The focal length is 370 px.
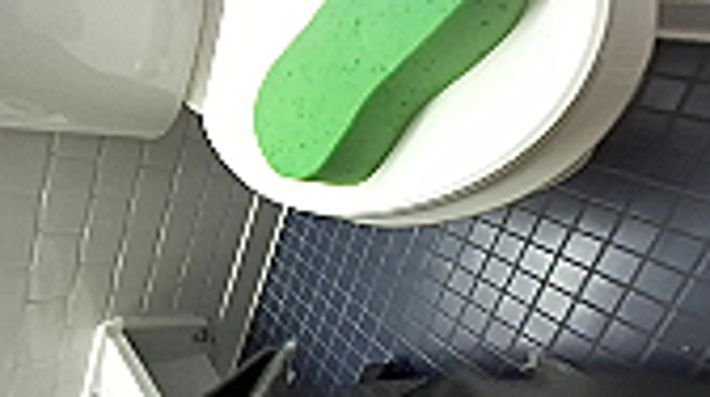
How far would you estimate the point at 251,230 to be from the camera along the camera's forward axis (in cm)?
110.1

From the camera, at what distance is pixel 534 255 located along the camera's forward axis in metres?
0.63

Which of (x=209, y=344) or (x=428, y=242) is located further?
(x=209, y=344)

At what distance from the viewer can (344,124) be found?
0.847 ft

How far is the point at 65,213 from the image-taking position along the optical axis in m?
0.75

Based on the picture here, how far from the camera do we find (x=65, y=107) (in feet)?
1.67

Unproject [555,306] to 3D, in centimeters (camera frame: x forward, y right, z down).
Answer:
(60.5, 34.8, 17.2)

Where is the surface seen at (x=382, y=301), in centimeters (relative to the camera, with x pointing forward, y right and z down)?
(85.6, 8.7, 23.2)

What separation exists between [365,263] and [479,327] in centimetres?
30.0

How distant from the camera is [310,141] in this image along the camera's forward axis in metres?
0.28

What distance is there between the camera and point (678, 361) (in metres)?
0.50

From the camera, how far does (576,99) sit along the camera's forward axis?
0.23 meters

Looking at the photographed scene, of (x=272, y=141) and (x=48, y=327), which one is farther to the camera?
(x=48, y=327)

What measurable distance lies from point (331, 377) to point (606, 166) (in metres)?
0.78

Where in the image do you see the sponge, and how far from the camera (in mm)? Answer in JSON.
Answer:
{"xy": [382, 78], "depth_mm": 243}

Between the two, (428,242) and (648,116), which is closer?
(648,116)

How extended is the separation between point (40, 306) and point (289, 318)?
0.59 metres

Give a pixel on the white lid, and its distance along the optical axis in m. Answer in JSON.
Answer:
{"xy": [509, 128], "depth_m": 0.248}

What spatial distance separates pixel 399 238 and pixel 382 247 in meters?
0.05
